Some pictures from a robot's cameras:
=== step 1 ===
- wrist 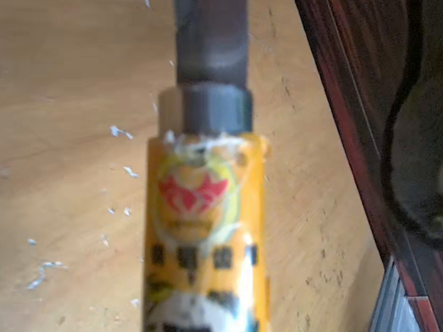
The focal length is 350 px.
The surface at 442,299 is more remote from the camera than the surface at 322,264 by twenty centimetres.
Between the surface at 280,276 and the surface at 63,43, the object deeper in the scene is the surface at 280,276.
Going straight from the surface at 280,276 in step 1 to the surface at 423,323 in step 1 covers forty-five centimetres.
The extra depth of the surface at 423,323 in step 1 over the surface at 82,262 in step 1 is forty-six centimetres.
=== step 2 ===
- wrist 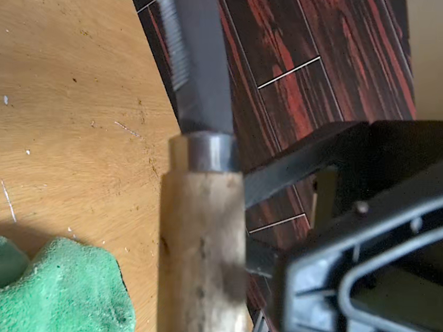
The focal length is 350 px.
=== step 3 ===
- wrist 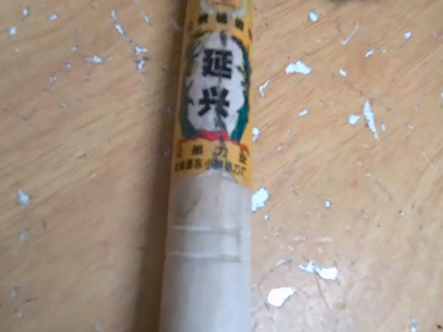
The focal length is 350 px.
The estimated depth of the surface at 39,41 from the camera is eleven centimetres.
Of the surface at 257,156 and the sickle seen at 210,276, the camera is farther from the surface at 257,156.
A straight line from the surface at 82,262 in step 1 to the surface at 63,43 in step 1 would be twelve centimetres long.
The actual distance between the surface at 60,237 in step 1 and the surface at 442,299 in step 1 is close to sixty-five centimetres.
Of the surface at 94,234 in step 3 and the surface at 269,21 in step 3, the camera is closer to the surface at 94,234 in step 3.
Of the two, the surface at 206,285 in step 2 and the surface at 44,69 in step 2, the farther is the surface at 44,69 in step 2.
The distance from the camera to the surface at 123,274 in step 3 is ten centimetres.
